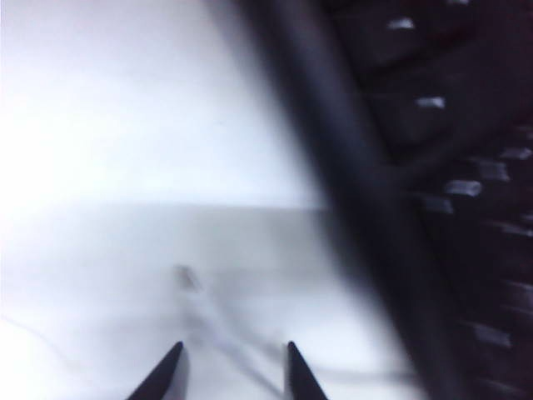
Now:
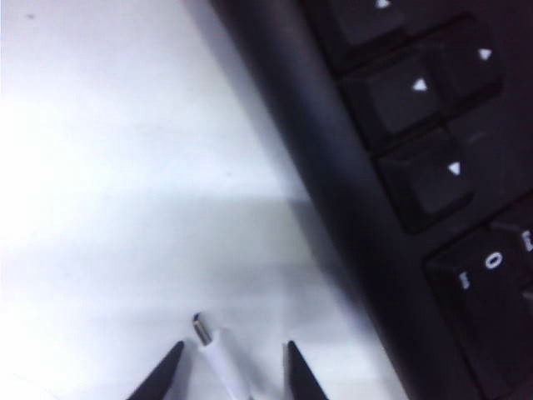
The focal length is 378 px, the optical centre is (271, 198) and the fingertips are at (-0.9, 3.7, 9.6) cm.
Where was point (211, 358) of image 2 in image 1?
[200, 304]
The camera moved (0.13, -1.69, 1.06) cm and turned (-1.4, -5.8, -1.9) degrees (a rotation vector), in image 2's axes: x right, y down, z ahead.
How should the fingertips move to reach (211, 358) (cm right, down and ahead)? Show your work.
Match in image 1: (200, 304)
Lens distortion: small
Without the rotation = (200, 304) rotated by (1.4, 5.8, 1.9) degrees = (236, 291)
Shift in y = 291 - 358 = -67 px
Pixels from centre = 291 - 198 = 93 px
Depth = (focal length * move down - pixels from centre * move ahead) / shift = (378 * (-1.69) - 93 * 1.06) / (-67) = (-638.82 - 98.58) / (-67) = -737.4 / (-67) = 11.0 cm
Right of the camera = (x - centre x) * depth / focal length = (211 - 271) * 11.0 / 378 = -1.7 cm
Down from the camera = (y - centre y) * depth / focal length = (358 - 198) * 11.0 / 378 = 4.7 cm
Offset = (right, down, depth) - fingertips = (-1.7, 4.7, 11.0) - (-0.9, 3.7, 9.6) = (-0.8, 1.0, 1.4) cm
Between the fingers? maybe
